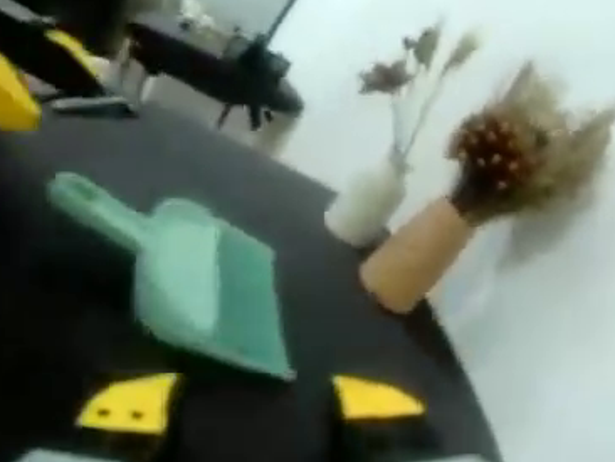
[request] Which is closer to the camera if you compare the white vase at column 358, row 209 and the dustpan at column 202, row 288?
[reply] dustpan
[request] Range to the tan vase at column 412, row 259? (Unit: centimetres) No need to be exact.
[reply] 39
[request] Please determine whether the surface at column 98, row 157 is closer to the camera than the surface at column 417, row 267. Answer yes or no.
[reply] Yes
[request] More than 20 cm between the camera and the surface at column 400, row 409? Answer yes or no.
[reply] No
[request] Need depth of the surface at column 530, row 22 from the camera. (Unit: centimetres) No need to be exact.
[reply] 46
